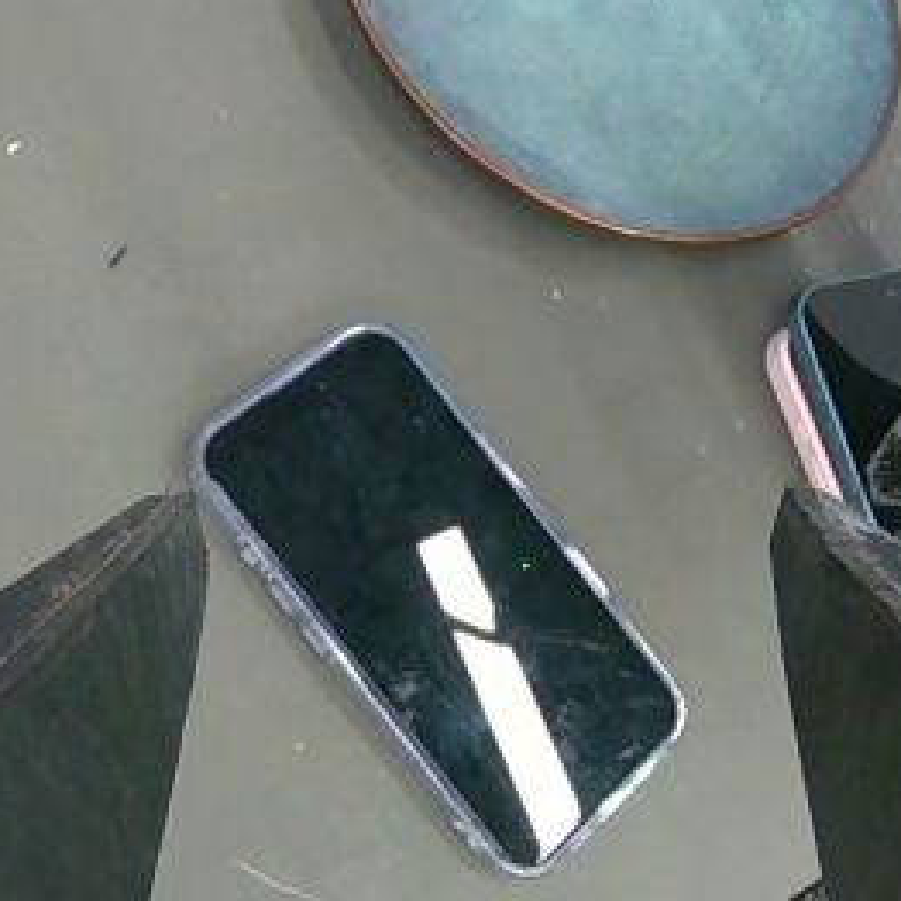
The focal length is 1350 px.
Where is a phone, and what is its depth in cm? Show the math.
Pixel: (369, 503)
Endpoints: (271, 380), (611, 808)
Span in the image = √((611 − 271)² + (808 − 380)²) = 547 px
Physical span ≈ 14.9 cm
Distance from the camera = focal length × physical span ÷ span in the image = 1350 × 14.9 ÷ 547 = 36.8 cm
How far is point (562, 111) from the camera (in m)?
0.44
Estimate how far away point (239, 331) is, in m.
0.39
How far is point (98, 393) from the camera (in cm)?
36.4
